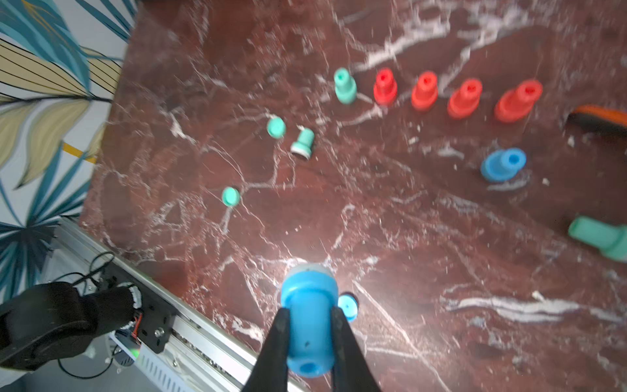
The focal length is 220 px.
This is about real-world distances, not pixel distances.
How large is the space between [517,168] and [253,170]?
0.30 meters

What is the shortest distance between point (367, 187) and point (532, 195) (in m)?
0.16

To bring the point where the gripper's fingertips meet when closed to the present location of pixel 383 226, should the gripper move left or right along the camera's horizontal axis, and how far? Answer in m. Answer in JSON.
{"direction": "right", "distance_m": 0.088}

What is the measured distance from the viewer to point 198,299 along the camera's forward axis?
0.35 metres

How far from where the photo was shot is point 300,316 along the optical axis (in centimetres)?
8.6

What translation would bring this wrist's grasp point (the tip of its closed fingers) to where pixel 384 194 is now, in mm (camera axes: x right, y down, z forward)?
(90, -48, 167)

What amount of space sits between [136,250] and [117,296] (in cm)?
8.4

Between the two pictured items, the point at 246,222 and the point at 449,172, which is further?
the point at 246,222

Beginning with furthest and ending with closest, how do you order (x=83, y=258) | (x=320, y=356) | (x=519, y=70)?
(x=83, y=258), (x=519, y=70), (x=320, y=356)

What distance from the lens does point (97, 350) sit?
0.42 m

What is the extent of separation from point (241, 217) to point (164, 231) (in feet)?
0.55

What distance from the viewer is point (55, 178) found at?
1.607 ft

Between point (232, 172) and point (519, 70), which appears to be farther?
point (232, 172)

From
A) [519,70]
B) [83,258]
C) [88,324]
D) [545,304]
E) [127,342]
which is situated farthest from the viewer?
[83,258]

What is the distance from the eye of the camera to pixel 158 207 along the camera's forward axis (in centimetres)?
39.9

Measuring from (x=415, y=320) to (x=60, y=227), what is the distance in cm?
74.5

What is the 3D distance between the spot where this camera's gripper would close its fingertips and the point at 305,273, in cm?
1.7

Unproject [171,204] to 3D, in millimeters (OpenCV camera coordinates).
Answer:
(-243, 19, 389)

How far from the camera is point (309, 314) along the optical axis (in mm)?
86

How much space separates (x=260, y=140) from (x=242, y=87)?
9.4 cm

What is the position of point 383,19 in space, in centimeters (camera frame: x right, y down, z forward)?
(9.6, -20.7, 28.1)

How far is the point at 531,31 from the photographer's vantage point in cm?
22.5

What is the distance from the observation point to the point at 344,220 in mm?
277

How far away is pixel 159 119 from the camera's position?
420 mm

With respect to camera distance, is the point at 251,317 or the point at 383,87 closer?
the point at 383,87

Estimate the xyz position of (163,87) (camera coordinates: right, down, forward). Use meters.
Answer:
(-0.281, -0.190, 0.425)

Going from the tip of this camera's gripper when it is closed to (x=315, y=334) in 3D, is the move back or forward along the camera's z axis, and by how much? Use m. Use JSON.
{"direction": "back", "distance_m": 0.020}
